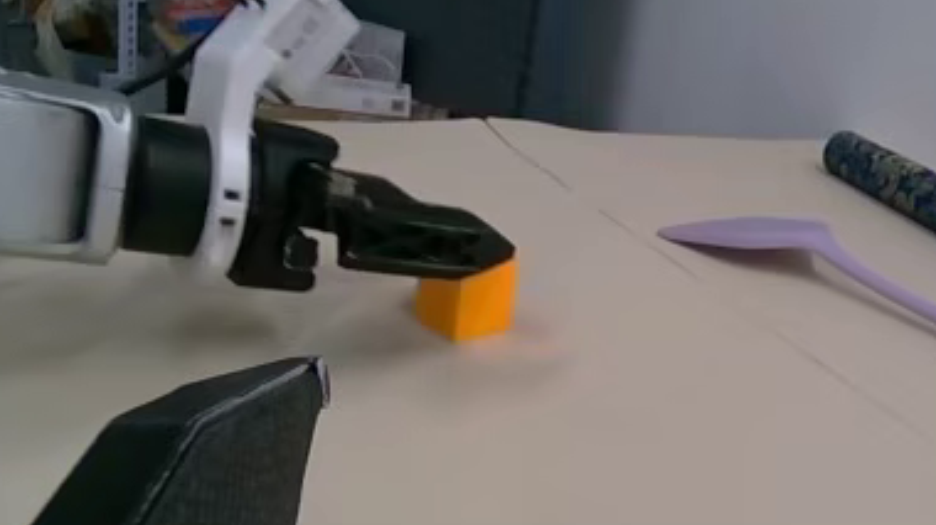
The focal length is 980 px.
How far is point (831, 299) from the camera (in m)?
0.55
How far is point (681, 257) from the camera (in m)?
0.57
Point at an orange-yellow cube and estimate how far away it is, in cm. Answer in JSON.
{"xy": [474, 306], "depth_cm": 41.6}
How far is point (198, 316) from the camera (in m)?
0.39
